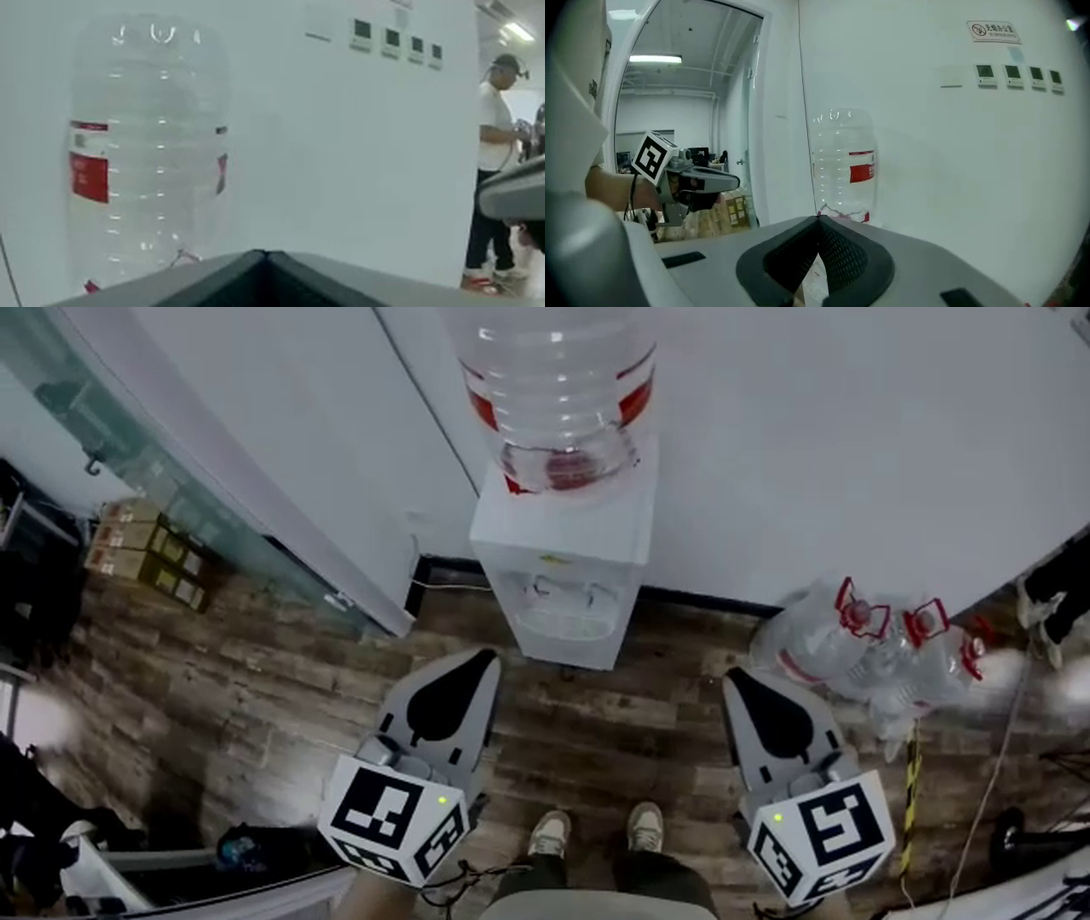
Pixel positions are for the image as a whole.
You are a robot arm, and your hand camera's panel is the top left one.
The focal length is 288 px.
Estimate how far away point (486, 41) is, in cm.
418.7
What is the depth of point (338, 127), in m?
0.790
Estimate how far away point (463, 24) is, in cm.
110.6
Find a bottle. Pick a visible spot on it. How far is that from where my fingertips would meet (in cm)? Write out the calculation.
Where the fingertips would meet: at (274, 246), depth ~ 11.0 cm
Bottle: at (145, 149), depth ~ 34.3 cm
Ahead = object depth - fingertip depth = 34.3 - 11.0 = 23.3 cm
Right of the fingertips ~ -14.4 cm
Down from the fingertips ~ -1.0 cm
Total distance = sqrt(ahead**2 + right**2 + down**2) = sqrt(23.3**2 + (-14.4)**2 + (-1.0)**2) = 27.4 cm
